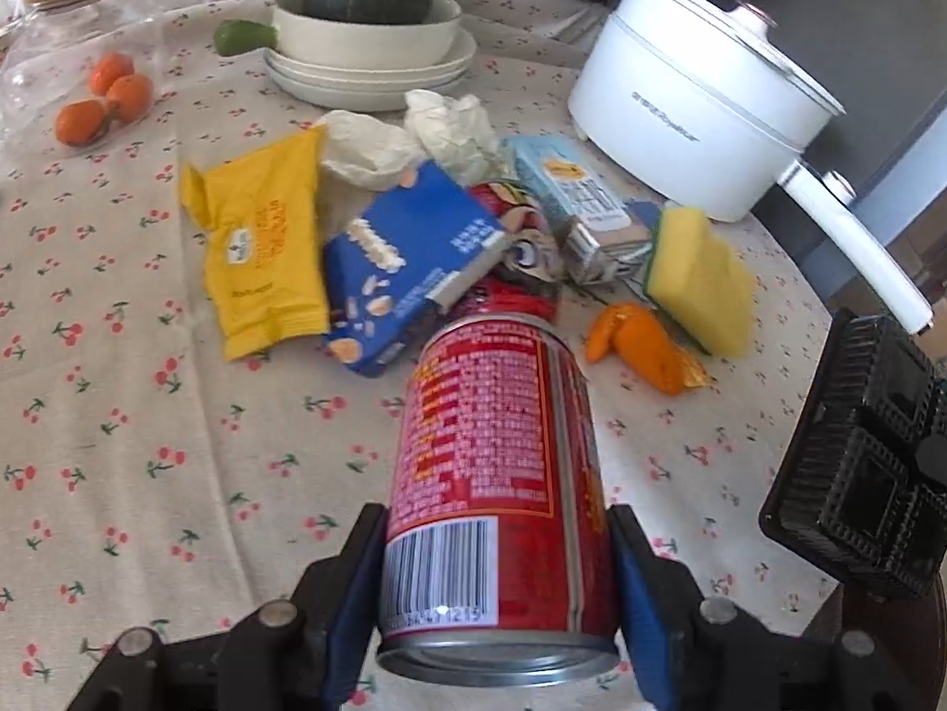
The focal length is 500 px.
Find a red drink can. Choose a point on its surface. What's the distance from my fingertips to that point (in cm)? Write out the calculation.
Where the fingertips would meet: at (494, 523), depth ≈ 13.1 cm
Red drink can: at (496, 483), depth ≈ 9.3 cm
Ahead = object depth − fingertip depth = 9.3 − 13.1 = -3.8 cm
Right of the fingertips ≈ 0.1 cm
Down from the fingertips ≈ -1.8 cm
Straight-line distance = √(ahead² + right² + down²) = √((-3.8)² + 0.1² + (-1.8)²) = 4.2 cm
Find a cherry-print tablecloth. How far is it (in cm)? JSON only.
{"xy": [70, 450], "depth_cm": 15.6}
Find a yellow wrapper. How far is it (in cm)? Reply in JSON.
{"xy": [265, 239], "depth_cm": 21.8}
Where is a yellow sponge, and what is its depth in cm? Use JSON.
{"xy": [698, 271], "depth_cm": 25.6}
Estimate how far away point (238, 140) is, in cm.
27.6
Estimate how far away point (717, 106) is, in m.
0.315
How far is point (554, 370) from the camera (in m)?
0.115
